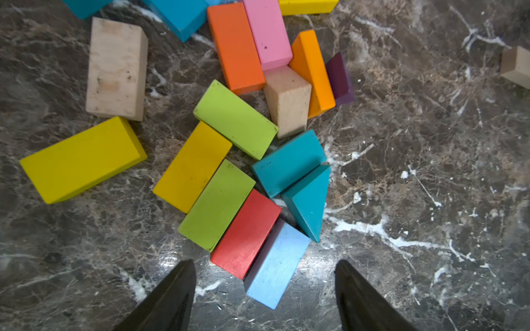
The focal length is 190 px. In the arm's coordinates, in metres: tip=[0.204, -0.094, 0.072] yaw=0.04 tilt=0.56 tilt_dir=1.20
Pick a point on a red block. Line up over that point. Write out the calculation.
Red block: pixel (247, 235)
Going straight down, the gripper lands at: (247, 237)
Error right in the image ≈ 0.000 m
Error up in the image ≈ 0.001 m
Image right, in the arm's axes = (cos(yaw), sin(yaw)) = (cos(0.04), sin(0.04)) = (0.999, 0.040)
Image up, in the arm's axes = (-sin(yaw), cos(yaw)) = (-0.040, 0.999)
Move = error right × image right + error up × image up = 0.000 × (0.999, 0.040) + 0.001 × (-0.040, 0.999) = (0.000, 0.001) m
Target = tip + move = (0.204, -0.094) + (0.000, 0.001) = (0.204, -0.093) m
Distance to move = √(0.000² + 0.001²) = 0.001 m
Lined up already (within 0.02 m)? 0.001 < 0.02, so yes
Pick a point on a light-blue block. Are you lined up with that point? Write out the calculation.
Light-blue block: pixel (277, 266)
Going straight down, the gripper lands at: (247, 237)
Error right in the image ≈ 0.025 m
Error up in the image ≈ -0.024 m
Image right, in the arm's axes = (cos(yaw), sin(yaw)) = (cos(0.04), sin(0.04)) = (0.999, 0.040)
Image up, in the arm's axes = (-sin(yaw), cos(yaw)) = (-0.040, 0.999)
Move = error right × image right + error up × image up = 0.025 × (0.999, 0.040) + (-0.024) × (-0.040, 0.999) = (0.026, -0.023) m
Target = tip + move = (0.204, -0.094) + (0.026, -0.023) = (0.230, -0.117) m
Distance to move = √(0.026² + (-0.023)²) = 0.035 m
Lined up (within 0.02 m)? 0.035 ≥ 0.02, so no
